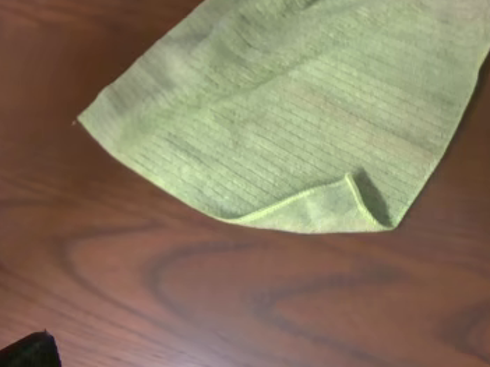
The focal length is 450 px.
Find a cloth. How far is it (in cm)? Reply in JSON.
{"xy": [305, 91], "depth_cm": 37.4}
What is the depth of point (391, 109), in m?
0.355
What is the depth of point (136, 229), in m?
0.387
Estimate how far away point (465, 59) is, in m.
0.348
